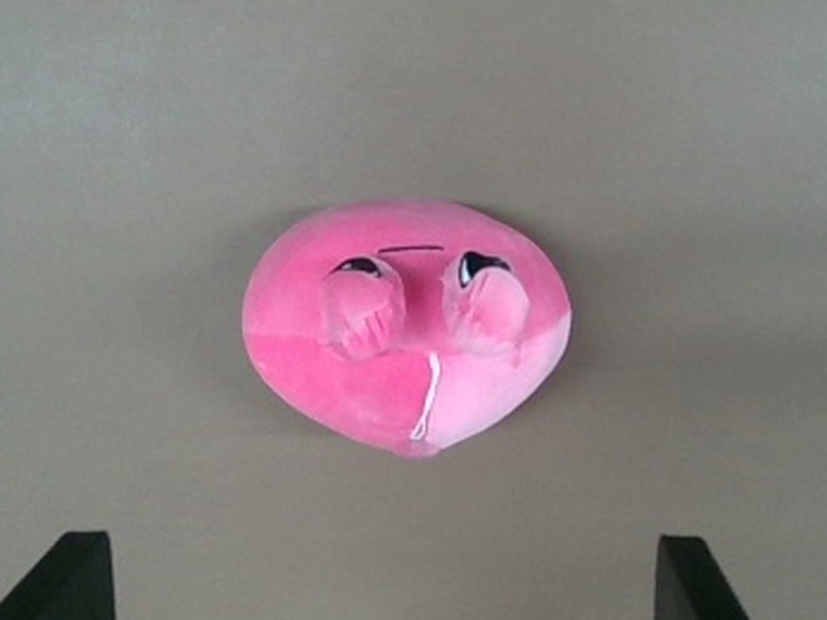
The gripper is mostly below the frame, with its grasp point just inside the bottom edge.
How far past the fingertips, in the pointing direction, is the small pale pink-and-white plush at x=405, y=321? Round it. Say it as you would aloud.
twenty-nine centimetres

